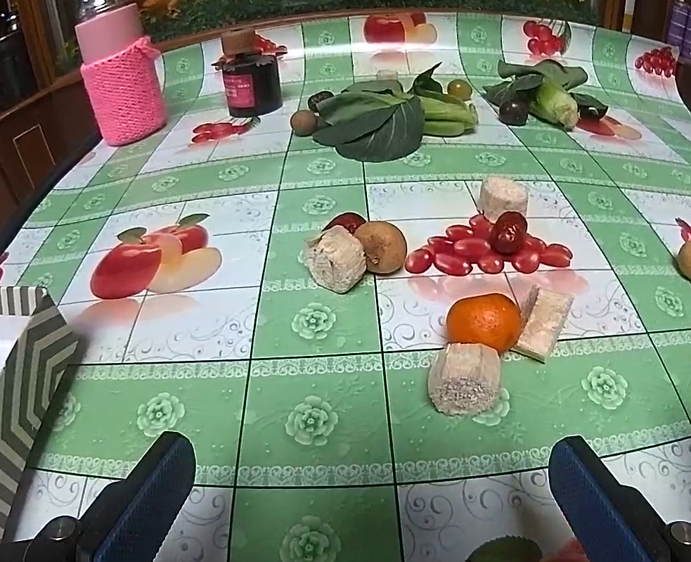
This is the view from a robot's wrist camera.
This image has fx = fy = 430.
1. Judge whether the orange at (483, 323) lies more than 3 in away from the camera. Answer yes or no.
yes
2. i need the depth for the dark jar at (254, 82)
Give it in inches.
Looks like 15.3 in.
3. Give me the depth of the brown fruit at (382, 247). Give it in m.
It's roughly 0.207 m from the lens.
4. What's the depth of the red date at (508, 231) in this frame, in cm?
It's 22.1 cm away.
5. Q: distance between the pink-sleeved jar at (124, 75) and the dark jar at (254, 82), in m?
0.134 m
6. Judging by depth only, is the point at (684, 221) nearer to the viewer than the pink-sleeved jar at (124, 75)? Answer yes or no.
yes
